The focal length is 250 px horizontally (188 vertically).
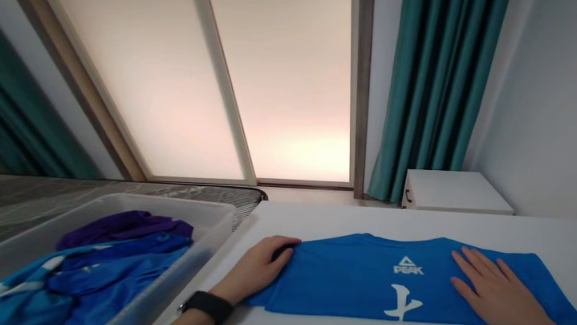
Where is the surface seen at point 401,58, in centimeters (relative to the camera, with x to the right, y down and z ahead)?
(50.3, -63.5, 103.0)

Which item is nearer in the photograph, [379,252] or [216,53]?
[379,252]

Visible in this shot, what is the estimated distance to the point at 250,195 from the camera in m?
1.104

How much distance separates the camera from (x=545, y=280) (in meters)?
0.329

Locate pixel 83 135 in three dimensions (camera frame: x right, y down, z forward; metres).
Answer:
(-1.428, -0.276, 2.364)

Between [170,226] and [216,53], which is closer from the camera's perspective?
[170,226]

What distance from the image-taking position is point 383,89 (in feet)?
3.902

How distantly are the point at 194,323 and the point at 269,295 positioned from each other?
0.097m

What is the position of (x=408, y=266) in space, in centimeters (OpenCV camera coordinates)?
(20.9, 24.5, 41.6)

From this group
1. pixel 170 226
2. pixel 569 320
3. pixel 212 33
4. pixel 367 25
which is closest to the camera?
pixel 569 320

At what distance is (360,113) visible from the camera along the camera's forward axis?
4.566ft

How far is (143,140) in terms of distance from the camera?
224.0 centimetres

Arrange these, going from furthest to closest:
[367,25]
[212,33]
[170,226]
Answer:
1. [212,33]
2. [367,25]
3. [170,226]

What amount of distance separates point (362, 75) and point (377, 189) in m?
0.924

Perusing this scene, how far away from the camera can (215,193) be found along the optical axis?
116.3 cm

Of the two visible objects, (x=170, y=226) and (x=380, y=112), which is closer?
(x=170, y=226)

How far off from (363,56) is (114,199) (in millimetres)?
1188

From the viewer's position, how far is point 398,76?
3.540 ft

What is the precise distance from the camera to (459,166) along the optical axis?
1257mm

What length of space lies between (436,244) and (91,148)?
2.648 metres

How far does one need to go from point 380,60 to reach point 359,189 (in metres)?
1.120

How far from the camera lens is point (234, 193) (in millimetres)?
1131

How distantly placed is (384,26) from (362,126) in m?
0.668
